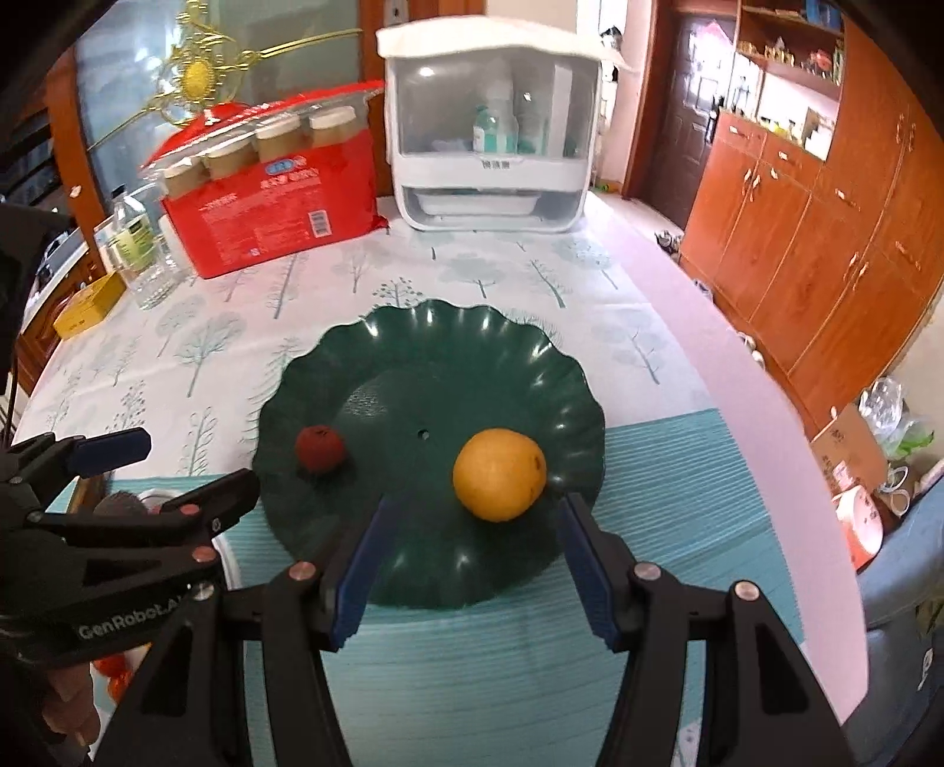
The vector from the yellow round fruit at (499, 474) to the small red fruit at (319, 449) has a length of 11.4 cm.
The small red fruit at (319, 449) lies at roughly 21.1 cm from the camera.
Of the white storage box at (490, 136) and the dark green scalloped plate at (472, 343), the one farther from the camera is the white storage box.
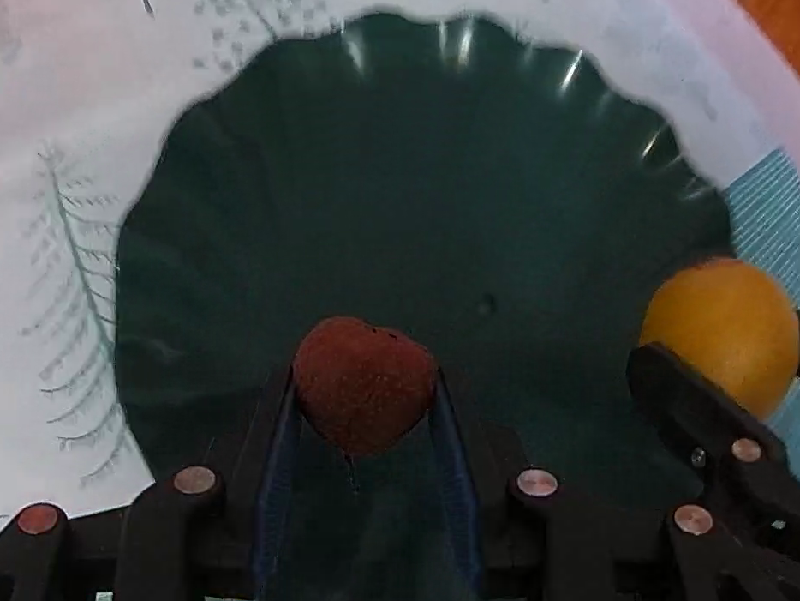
The vector from the dark green scalloped plate at (444, 148) to the dark red strawberry-like fruit at (366, 386) has a length of 12.0 cm.
The dark green scalloped plate at (444, 148) lies at roughly 19.9 cm from the camera.
